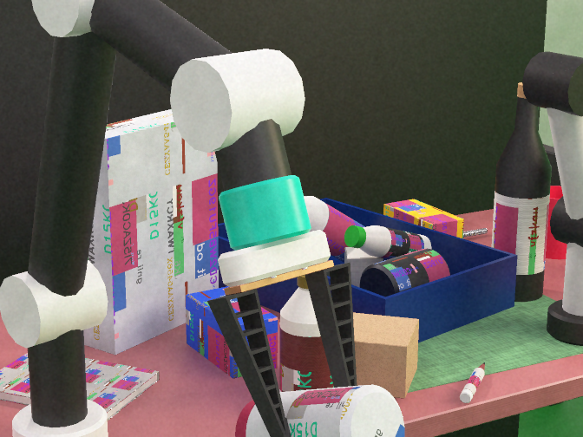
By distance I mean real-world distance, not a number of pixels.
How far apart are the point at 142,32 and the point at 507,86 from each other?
1.403m

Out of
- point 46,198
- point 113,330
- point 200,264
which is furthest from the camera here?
point 200,264

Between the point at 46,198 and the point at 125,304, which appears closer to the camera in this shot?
the point at 46,198

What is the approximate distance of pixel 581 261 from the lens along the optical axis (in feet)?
4.910

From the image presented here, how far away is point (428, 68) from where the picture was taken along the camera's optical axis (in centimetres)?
217.7

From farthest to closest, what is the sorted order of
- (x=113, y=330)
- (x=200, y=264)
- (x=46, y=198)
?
(x=200, y=264), (x=113, y=330), (x=46, y=198)

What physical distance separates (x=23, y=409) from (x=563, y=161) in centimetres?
69.5

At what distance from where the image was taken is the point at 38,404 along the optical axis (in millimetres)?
1215

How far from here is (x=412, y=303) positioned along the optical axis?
1.494m

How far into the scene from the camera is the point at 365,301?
4.872 ft

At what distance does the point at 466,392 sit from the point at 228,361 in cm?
28.3

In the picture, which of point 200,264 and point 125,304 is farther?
point 200,264

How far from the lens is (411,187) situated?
7.313 feet

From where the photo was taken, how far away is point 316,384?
51.97 inches

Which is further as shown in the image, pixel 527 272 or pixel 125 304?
pixel 527 272

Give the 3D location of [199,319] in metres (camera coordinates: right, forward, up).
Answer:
(-0.114, 1.472, -0.124)

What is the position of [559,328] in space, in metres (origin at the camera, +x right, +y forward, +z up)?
(0.342, 1.519, -0.140)

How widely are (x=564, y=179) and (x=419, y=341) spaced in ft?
0.898

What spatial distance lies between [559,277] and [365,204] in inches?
20.02

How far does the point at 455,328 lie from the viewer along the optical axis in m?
1.566

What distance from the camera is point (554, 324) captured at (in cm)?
152.5

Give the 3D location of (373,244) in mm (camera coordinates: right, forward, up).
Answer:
(112, 1635, -36)

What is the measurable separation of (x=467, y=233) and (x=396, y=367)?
24.54 inches
